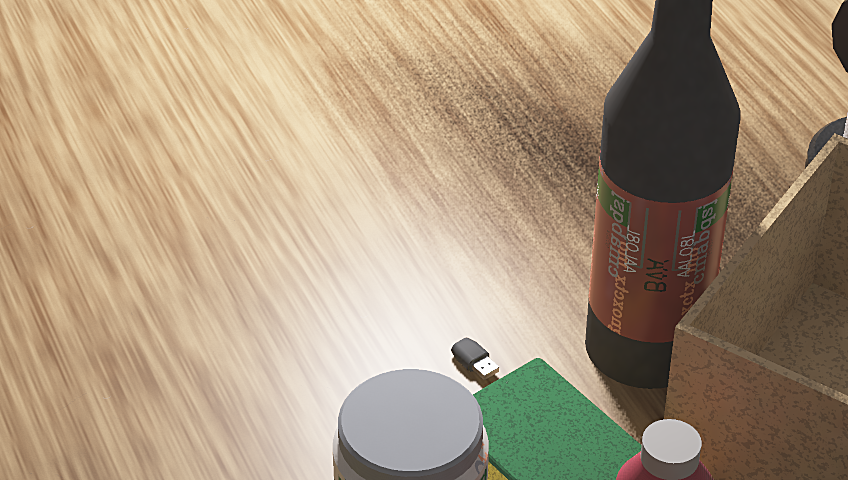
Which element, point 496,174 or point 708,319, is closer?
point 708,319

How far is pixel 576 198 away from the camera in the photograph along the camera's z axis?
130.1 centimetres

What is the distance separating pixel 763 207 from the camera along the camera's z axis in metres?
1.294

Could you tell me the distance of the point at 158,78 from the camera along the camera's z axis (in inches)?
55.09

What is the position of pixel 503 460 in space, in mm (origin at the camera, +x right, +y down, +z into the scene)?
(45, 124, 1081)

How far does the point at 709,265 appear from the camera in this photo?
1117 millimetres

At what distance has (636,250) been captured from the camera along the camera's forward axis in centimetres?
109.9

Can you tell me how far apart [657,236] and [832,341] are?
176 millimetres

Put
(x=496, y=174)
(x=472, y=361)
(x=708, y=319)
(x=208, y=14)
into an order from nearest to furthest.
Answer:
1. (x=708, y=319)
2. (x=472, y=361)
3. (x=496, y=174)
4. (x=208, y=14)

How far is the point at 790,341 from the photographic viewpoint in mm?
1196

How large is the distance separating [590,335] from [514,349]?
1.96 inches

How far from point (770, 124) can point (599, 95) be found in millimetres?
123

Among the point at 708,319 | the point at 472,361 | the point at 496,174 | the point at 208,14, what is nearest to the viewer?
the point at 708,319

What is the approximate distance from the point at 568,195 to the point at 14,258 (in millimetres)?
370

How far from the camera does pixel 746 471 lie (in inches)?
42.29

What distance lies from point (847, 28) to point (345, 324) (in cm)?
36.1

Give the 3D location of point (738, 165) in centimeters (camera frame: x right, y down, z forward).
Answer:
(21.7, -5.1, 132.7)

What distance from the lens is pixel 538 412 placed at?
1.108m

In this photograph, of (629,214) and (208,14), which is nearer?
(629,214)

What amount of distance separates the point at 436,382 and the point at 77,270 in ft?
1.111

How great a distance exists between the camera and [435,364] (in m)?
1.186

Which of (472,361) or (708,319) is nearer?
(708,319)

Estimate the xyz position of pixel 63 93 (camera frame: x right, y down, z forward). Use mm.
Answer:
(-259, -105, 1386)
